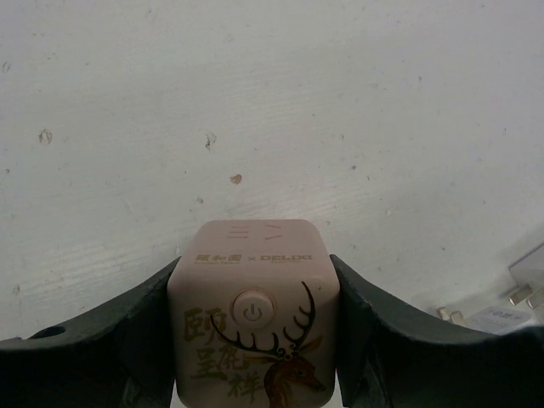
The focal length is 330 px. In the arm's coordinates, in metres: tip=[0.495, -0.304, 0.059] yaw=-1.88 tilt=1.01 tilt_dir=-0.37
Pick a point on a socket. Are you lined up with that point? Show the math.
Socket: at (253, 314)
Spot straight below the gripper: (259, 261)
Error right in the picture: about -0.004 m
Error up in the picture: about -0.016 m
Picture right, in the arm's axes = (cos(yaw), sin(yaw)) = (cos(-1.88), sin(-1.88)) = (-0.304, -0.953)
Picture up, in the arm's axes = (-sin(yaw), cos(yaw)) = (0.953, -0.304)
Move = error right * picture right + error up * picture up = -0.004 * (-0.304, -0.953) + (-0.016) * (0.953, -0.304) = (-0.014, 0.009) m
Target = tip + move = (0.495, -0.304) + (-0.014, 0.009) = (0.481, -0.295) m
Distance to move = sqrt((-0.014)^2 + 0.009^2) = 0.017 m
Lined up (within 0.02 m)? 0.017 < 0.02, so yes
